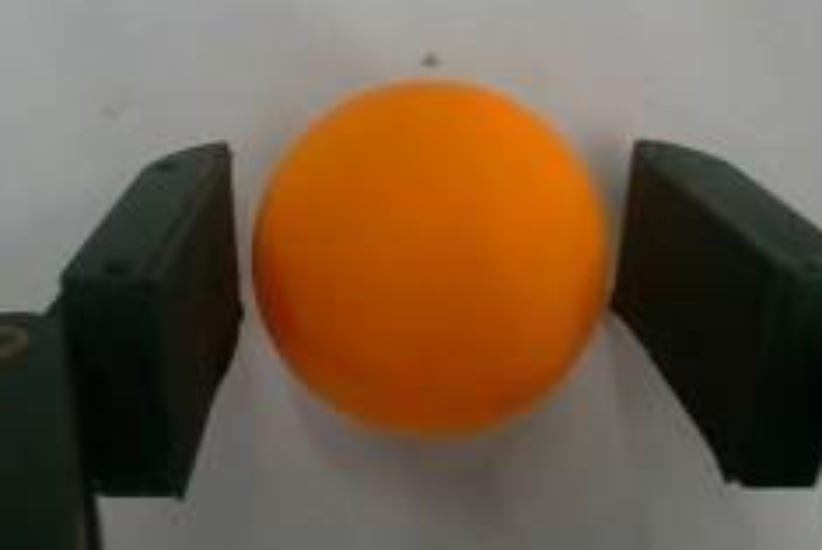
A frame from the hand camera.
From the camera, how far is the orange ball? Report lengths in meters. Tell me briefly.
The distance between the lens and the orange ball is 0.077 m.
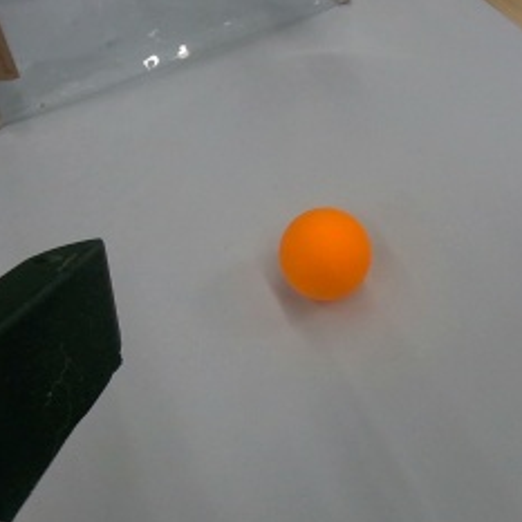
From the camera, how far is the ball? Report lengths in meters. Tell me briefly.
The distance between the lens and the ball is 0.196 m.
